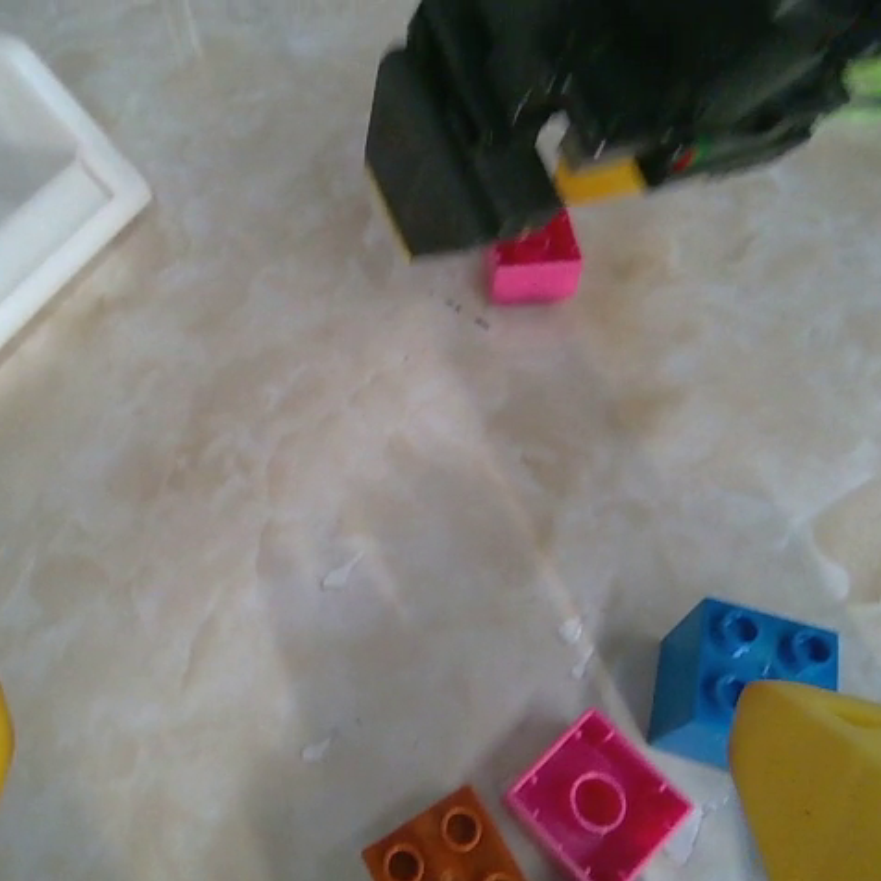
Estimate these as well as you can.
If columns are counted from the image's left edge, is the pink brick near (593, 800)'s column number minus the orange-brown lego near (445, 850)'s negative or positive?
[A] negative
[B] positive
B

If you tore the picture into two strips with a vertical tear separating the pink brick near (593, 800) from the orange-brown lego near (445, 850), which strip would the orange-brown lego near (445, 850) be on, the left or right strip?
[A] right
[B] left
B

